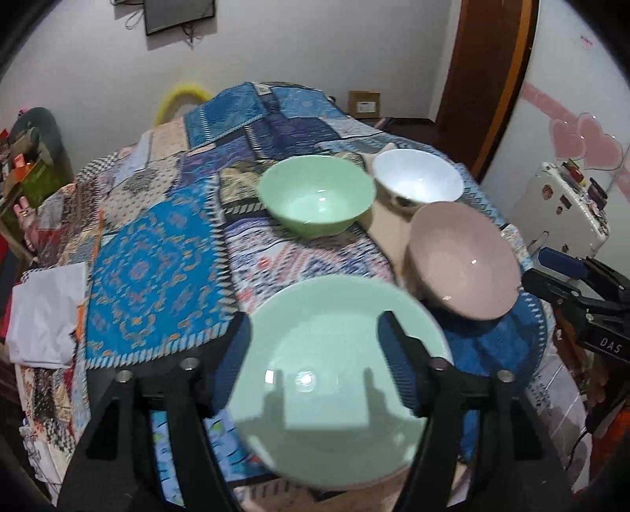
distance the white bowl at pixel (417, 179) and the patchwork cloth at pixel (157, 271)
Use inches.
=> 16.6in
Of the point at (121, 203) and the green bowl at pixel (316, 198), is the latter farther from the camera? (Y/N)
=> N
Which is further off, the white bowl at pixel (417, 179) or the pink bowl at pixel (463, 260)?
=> the white bowl
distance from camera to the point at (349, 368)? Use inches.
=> 7.7in
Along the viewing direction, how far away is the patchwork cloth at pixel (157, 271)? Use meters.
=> 0.267m
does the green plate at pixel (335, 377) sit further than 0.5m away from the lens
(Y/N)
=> N
